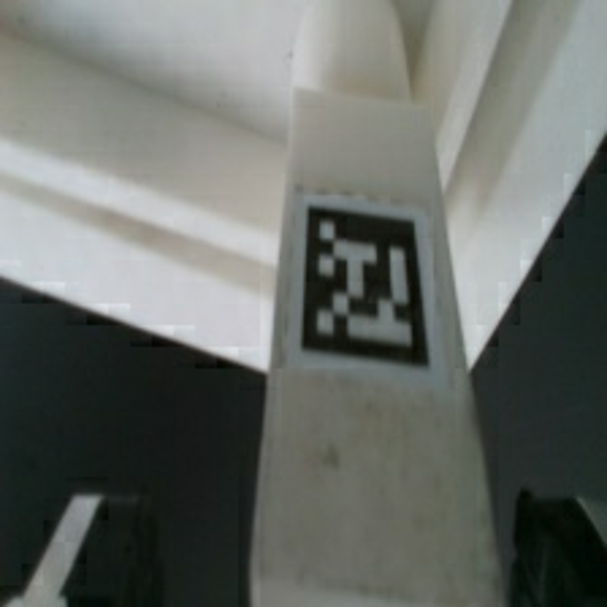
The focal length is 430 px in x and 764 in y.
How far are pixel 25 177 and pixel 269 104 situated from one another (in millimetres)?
66

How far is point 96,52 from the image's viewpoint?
12.3 cm

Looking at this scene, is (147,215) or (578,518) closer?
(578,518)

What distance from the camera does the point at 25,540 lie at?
0.261 metres

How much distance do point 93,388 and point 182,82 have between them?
110 mm

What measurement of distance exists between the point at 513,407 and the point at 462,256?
0.101 m

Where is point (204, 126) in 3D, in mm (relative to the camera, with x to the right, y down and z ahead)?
(-31, -29, 129)

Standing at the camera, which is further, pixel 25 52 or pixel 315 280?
pixel 25 52

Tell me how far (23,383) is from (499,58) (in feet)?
0.674

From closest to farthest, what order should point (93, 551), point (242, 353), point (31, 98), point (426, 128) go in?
point (93, 551)
point (426, 128)
point (31, 98)
point (242, 353)

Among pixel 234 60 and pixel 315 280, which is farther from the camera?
pixel 234 60

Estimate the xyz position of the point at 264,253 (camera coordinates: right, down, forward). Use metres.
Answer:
(-0.012, -0.007, 0.122)

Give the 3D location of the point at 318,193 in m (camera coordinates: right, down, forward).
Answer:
(0.002, -0.011, 0.081)

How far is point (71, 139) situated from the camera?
113mm

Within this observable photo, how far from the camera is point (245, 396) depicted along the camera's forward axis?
0.199m

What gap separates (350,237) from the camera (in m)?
0.076

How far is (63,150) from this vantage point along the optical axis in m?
0.111

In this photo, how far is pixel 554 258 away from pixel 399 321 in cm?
12.3

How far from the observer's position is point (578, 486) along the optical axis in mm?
234

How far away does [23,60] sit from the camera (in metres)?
0.118

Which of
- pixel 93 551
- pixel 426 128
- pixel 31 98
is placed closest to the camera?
pixel 93 551

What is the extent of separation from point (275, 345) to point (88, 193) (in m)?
0.074

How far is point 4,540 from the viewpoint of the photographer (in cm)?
26.0
